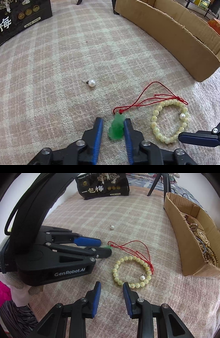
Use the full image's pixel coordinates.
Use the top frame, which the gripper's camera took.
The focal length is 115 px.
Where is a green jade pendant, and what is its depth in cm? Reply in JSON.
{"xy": [116, 128], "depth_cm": 11.6}
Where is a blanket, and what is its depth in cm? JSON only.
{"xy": [46, 86], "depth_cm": 13.2}
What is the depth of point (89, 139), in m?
0.082
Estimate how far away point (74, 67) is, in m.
0.148
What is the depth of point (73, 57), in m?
0.156
